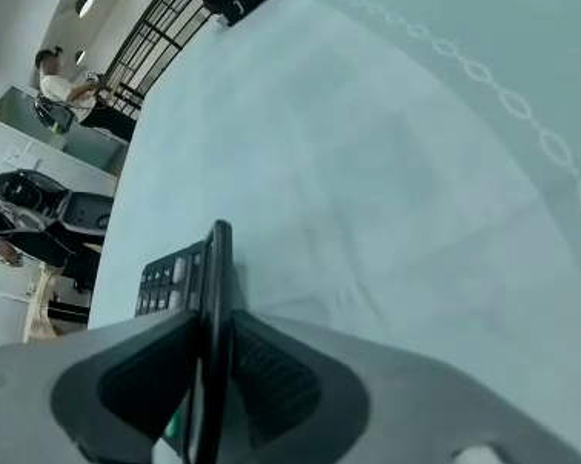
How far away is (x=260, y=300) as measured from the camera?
13.3cm

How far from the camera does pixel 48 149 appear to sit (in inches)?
75.01

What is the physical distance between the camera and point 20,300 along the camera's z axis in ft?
4.32

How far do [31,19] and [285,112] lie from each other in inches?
170.12

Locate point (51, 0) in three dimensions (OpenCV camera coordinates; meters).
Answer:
(-2.823, -2.991, 0.988)

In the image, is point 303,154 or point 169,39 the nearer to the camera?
point 303,154

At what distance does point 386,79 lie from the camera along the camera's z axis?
127mm

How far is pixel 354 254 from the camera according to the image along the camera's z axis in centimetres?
11.5

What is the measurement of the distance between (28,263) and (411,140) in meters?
3.09

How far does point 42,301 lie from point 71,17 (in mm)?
5383

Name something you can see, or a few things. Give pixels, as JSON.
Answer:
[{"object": "calculator", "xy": [168, 280]}]

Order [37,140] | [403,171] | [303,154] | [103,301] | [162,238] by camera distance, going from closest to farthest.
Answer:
[403,171], [303,154], [162,238], [103,301], [37,140]

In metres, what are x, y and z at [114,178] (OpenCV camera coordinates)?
(-2.744, -0.790, 2.890)

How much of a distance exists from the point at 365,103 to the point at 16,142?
3.85 meters

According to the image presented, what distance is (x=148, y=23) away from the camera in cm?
197.1

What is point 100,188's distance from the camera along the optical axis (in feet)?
8.58

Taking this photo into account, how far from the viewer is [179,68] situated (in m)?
0.40

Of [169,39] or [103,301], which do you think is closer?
[103,301]
